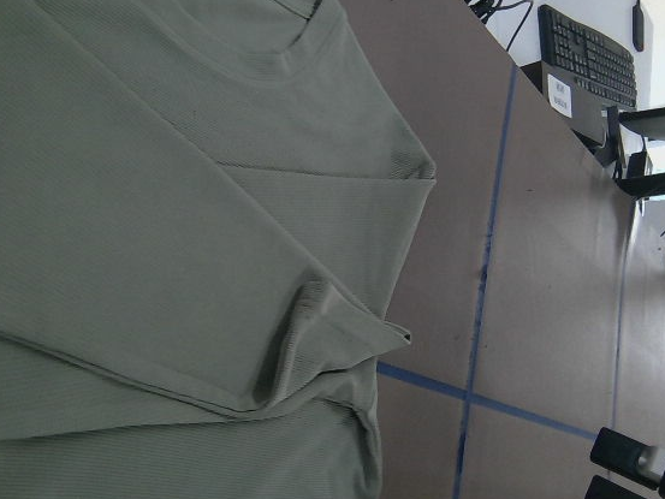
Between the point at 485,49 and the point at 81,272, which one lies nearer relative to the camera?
the point at 81,272

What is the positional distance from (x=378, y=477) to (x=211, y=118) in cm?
30.1

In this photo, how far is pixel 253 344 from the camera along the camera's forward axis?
376mm

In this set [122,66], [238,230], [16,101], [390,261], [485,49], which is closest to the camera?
[16,101]

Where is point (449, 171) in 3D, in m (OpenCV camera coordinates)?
(0.117, -0.078, 0.564)

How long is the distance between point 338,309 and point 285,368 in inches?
2.67

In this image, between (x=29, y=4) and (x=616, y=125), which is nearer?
(x=29, y=4)

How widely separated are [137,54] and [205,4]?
0.215ft

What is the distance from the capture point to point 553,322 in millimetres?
714

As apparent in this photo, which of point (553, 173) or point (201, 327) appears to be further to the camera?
point (553, 173)

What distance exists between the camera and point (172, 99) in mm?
349

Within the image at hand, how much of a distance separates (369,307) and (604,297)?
540 mm

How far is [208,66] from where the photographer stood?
14.53 inches

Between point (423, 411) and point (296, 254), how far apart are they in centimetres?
21.1

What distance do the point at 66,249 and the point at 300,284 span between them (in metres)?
0.17

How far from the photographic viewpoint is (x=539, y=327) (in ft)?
2.24

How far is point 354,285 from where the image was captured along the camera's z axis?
45.1 cm

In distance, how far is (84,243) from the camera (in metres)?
0.30

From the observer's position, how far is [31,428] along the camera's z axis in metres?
0.28

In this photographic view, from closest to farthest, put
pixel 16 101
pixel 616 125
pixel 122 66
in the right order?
1. pixel 16 101
2. pixel 122 66
3. pixel 616 125

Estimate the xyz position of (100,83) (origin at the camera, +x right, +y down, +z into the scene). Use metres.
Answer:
(-0.130, -0.093, 0.317)

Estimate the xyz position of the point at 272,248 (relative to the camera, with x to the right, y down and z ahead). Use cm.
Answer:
(-4.2, -0.1, 39.4)

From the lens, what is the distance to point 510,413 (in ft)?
2.05
